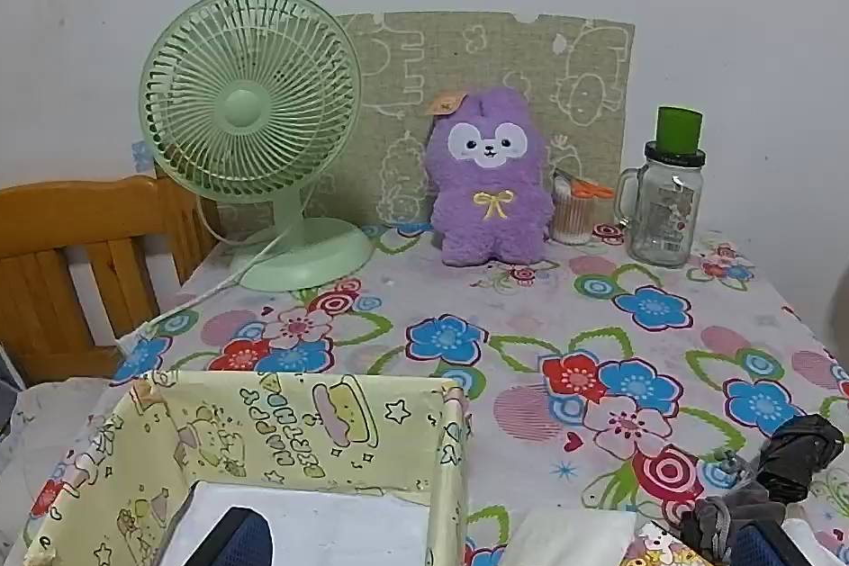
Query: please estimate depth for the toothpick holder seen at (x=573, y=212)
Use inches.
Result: Roughly 26.1 in
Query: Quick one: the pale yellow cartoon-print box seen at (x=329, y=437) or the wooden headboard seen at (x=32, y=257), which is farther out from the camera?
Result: The wooden headboard
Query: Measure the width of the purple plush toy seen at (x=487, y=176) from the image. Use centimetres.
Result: Roughly 13.1 cm
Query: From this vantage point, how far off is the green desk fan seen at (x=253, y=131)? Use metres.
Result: Roughly 0.433 m
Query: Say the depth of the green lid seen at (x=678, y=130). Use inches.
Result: Roughly 22.0 in
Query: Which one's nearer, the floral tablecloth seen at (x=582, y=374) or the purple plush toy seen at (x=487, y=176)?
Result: The floral tablecloth
